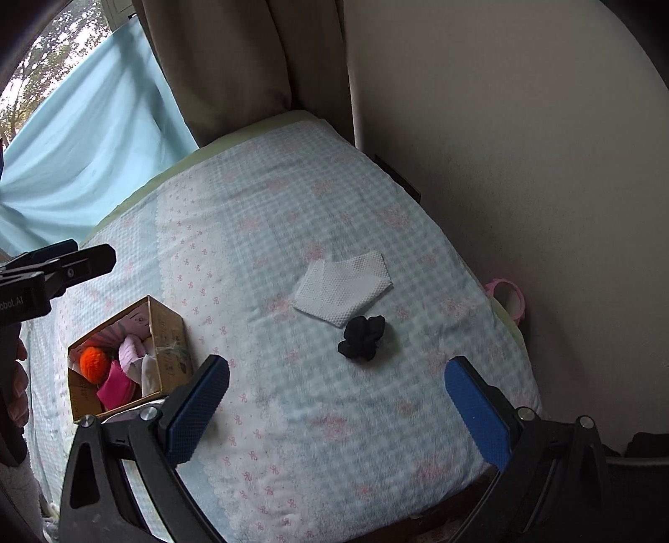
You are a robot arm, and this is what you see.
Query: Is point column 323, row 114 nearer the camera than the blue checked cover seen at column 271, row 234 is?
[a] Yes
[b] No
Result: [b]
